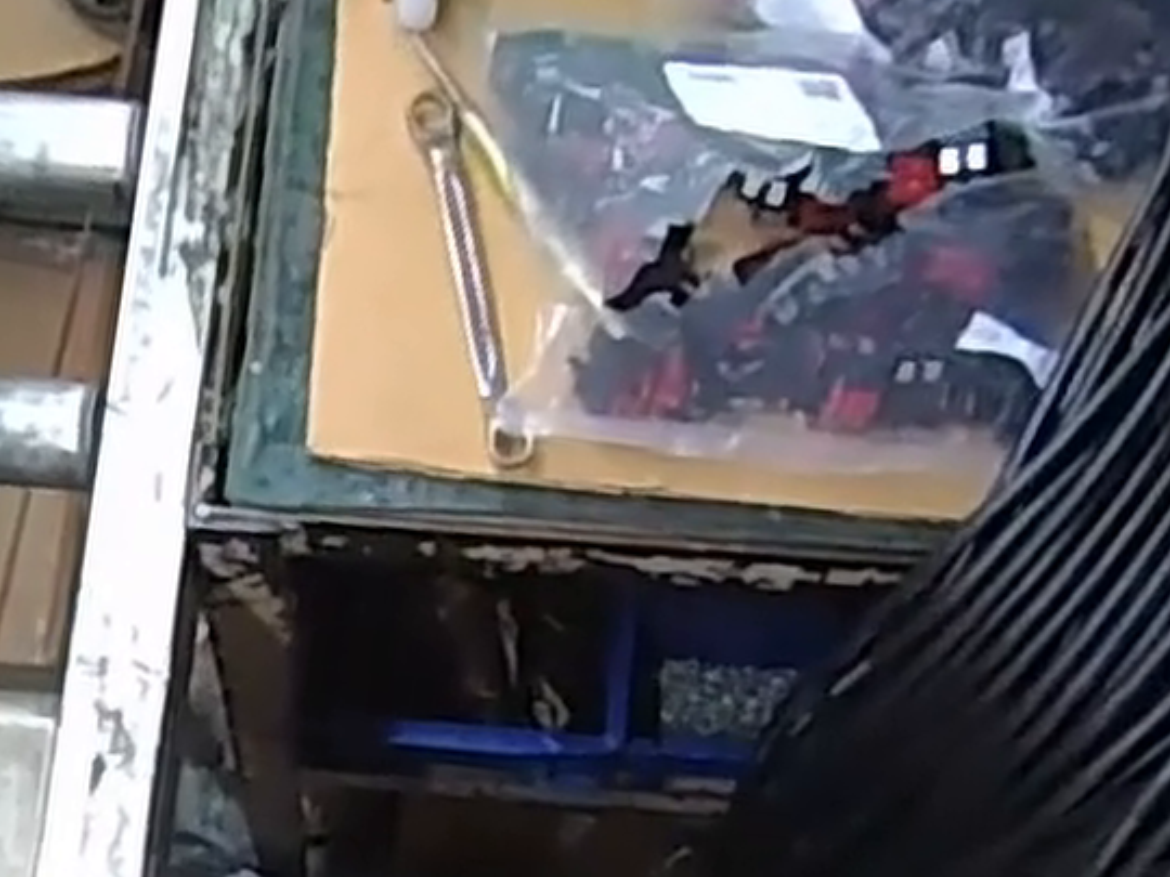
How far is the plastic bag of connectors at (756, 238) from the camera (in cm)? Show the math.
Edge pixels: (505, 184), (1093, 187)
Physical size ≈ 24.4 cm
Size in pixels = √((1093 - 505)² + (187 - 184)²) = 588 px
Focal length ≈ 1740 px
Distance from the camera = focal length × physical size / size in pixels = 1740 × 24.4 / 588 = 72.2 cm
